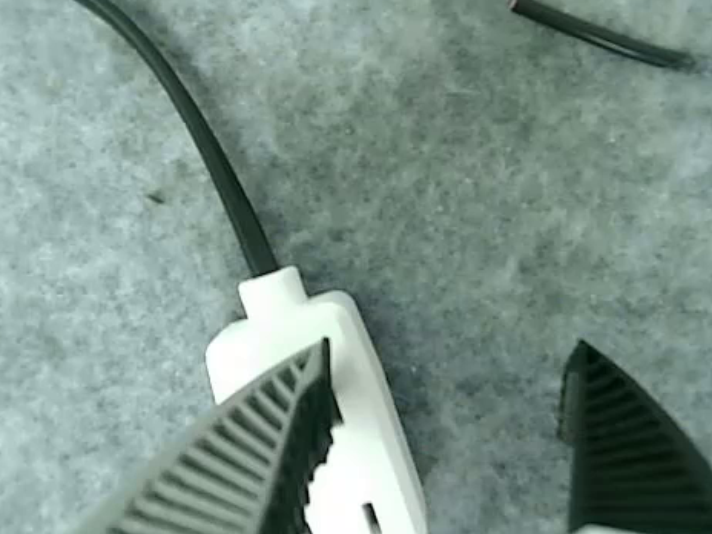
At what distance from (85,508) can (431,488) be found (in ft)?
0.23

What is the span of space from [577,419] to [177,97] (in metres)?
0.09

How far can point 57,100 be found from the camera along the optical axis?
13.5 cm

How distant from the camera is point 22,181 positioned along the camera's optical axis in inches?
5.45

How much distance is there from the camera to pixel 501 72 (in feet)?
0.43

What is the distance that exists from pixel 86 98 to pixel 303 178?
1.70 inches

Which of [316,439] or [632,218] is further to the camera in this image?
[632,218]

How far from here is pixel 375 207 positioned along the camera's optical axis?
13.6cm

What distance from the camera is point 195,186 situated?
0.449 feet

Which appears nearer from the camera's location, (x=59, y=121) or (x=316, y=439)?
(x=316, y=439)

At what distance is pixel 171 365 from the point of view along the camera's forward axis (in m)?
0.14

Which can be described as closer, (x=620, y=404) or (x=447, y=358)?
(x=620, y=404)

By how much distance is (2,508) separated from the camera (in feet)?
0.49

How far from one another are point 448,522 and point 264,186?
0.08 m

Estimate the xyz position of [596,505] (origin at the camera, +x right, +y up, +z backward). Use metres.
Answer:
(0.029, -0.029, -0.084)

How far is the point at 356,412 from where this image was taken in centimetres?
12.7

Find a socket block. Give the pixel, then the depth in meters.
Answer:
(372,468), 0.129 meters

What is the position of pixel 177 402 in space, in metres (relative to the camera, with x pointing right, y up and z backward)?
(-0.036, -0.027, -0.145)
